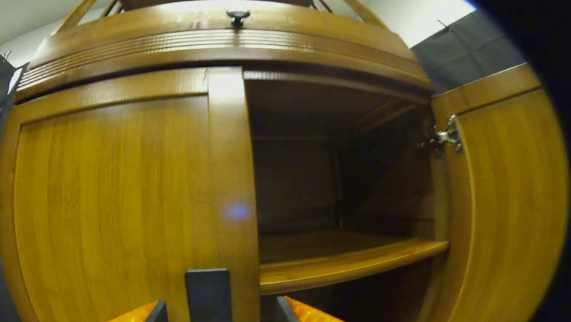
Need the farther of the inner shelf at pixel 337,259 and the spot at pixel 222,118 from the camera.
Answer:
The inner shelf at pixel 337,259
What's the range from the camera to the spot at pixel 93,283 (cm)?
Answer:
About 12.4 cm
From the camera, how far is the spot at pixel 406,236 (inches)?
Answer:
About 13.8 in
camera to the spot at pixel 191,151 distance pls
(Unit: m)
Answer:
About 0.181 m
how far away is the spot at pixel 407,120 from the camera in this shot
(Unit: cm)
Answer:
About 35.3 cm
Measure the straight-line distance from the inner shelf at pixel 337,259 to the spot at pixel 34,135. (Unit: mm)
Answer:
About 386 mm
